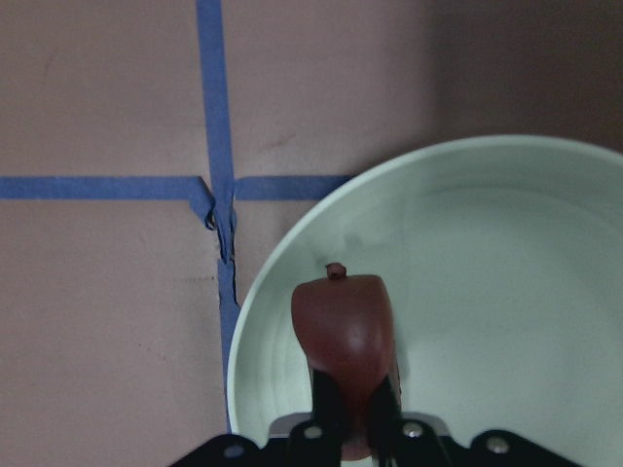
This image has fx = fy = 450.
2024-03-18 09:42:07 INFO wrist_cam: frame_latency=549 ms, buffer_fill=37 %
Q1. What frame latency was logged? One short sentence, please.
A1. The logged frame latency was 549 ms.

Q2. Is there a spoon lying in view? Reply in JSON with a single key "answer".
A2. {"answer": "no"}

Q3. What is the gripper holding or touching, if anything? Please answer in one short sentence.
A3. The gripper is holding a dark reddish object with a small stub on its end.

Q4. Is it the case that the plate near [507, 195] lies farther from the camera than the spot near [342, 326]? Return a boolean.
A4. true

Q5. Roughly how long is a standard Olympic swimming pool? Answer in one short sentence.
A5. An Olympic swimming pool is 50 metres long.

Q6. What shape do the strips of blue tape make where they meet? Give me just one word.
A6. Cross

